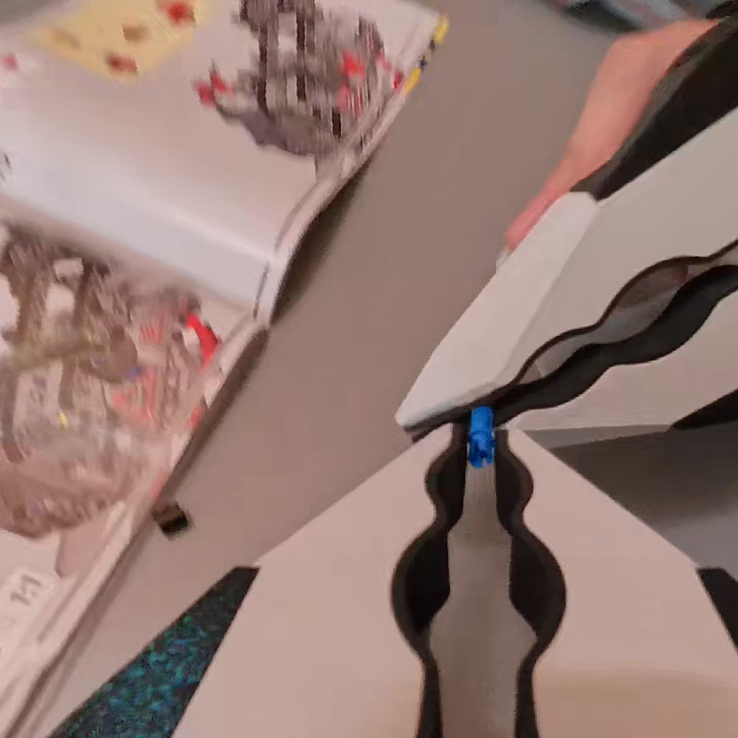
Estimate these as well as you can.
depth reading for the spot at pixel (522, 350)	159 millimetres
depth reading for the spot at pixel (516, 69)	357 millimetres
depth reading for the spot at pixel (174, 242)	271 millimetres
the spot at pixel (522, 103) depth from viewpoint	346 millimetres
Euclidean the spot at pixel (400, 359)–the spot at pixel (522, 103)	151 millimetres
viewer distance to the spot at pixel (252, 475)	238 millimetres
